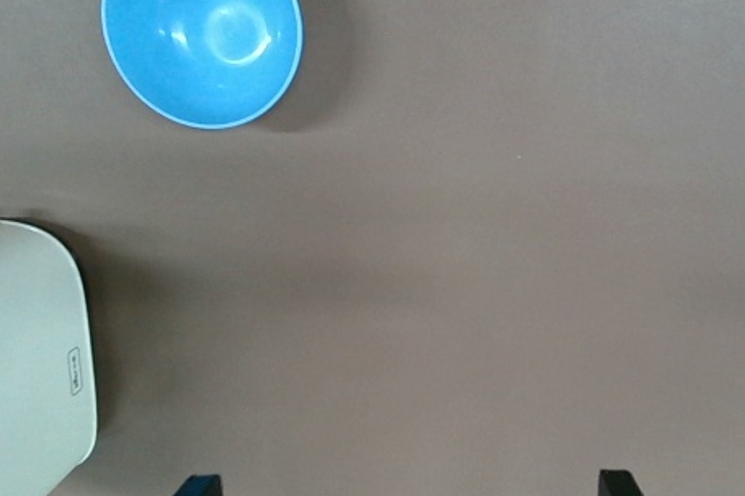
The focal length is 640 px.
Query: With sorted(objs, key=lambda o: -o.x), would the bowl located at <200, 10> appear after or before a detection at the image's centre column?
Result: After
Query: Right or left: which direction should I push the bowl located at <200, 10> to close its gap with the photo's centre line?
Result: Right
